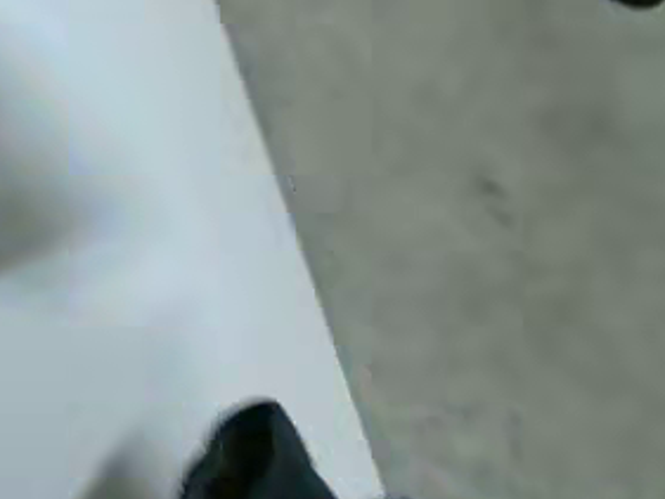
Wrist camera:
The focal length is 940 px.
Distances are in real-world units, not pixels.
> How far is point (341, 8) located from point (505, 242)? Roughly is fine. Write numbers in words.
fifteen centimetres
> How far is point (330, 355) located from point (259, 263)? Roughly is fine. Write numbers in words.
ten centimetres
> How far is point (72, 266) located from point (427, 292)? Roughly is fine. Write numbers in words.
twenty-nine centimetres
> How far off is point (72, 266) from whoever took this picture? Roughly is fine. Write numbers in words.
twenty-seven centimetres
> What depth would a depth sensor at the camera report for point (341, 8)? Roughly is fine. Write numbers in words.
fifty centimetres
> Report the depth value at point (330, 355). Roughly is fine. Write numbers in words.
fifty-two centimetres
